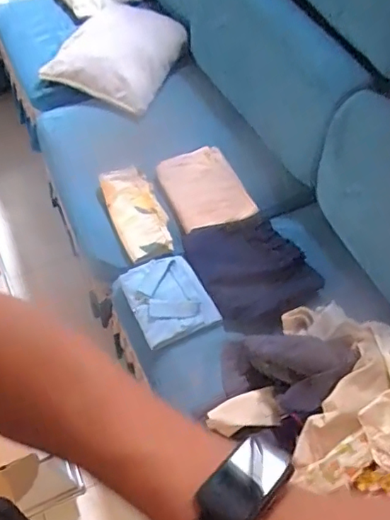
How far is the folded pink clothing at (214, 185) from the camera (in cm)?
144.7
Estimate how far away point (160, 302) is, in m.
1.25
